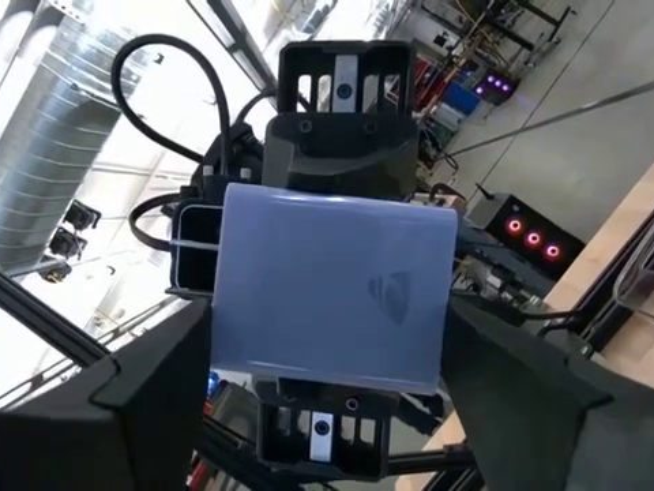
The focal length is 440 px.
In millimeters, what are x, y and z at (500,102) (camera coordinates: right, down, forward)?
(2260, -1866, 5972)

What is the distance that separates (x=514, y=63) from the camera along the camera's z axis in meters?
5.917

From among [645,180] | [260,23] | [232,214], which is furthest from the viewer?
[260,23]

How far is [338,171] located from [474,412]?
6.9 centimetres

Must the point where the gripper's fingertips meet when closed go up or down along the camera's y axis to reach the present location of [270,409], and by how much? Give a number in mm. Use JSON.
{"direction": "down", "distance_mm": 53}

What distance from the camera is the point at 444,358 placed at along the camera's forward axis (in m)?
0.103

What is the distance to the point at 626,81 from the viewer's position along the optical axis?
10.775 feet

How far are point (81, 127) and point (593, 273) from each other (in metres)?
2.687

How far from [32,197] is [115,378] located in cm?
295.1

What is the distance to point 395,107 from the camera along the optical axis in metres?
0.195

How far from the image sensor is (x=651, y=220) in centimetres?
63.2

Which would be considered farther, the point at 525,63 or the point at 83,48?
the point at 525,63

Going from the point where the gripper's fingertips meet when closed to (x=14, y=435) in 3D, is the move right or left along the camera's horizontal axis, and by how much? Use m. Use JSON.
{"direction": "left", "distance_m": 0.030}

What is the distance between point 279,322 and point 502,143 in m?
5.385

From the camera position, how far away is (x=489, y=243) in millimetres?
2295

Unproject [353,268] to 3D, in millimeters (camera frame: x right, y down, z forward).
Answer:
(6, 5, 104)

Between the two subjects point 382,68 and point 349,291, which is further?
point 382,68

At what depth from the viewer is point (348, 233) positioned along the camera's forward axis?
10.4 centimetres

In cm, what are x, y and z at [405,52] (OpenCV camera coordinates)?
(3.2, -8.0, 18.6)

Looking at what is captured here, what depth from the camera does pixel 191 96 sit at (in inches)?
145.09

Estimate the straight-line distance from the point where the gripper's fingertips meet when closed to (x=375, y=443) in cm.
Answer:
11.2

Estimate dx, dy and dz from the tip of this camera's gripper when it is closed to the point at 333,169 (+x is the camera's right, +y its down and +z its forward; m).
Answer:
(0.001, -0.040, 0.019)

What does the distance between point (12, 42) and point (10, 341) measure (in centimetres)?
222.6

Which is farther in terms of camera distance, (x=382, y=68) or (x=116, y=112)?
(x=116, y=112)

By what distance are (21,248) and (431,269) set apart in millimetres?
3173

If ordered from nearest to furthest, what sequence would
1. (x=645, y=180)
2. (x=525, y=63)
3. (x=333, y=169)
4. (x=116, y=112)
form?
(x=333, y=169), (x=645, y=180), (x=116, y=112), (x=525, y=63)

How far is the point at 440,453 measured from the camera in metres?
0.627
